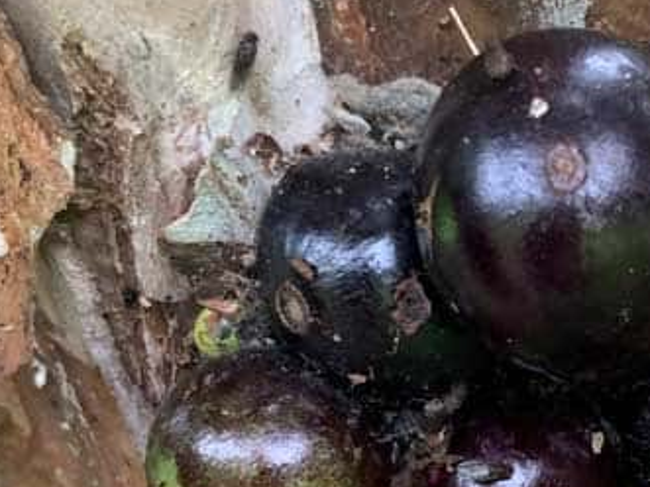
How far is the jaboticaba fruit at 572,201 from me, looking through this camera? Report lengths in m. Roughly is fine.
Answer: 0.15
